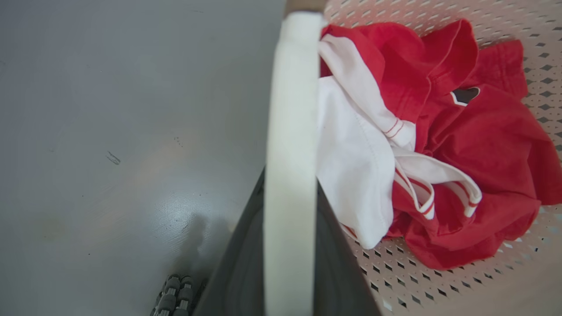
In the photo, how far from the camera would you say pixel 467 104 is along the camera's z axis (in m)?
0.16

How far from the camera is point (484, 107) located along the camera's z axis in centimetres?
16.3

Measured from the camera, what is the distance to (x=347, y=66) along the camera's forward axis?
0.12 meters

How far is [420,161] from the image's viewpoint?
13.5 centimetres

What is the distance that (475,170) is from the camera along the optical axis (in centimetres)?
16.2

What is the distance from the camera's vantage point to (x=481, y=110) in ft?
0.54

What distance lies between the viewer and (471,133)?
0.16m

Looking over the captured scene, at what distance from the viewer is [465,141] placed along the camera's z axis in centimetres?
16.3

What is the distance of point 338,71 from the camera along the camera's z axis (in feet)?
0.39
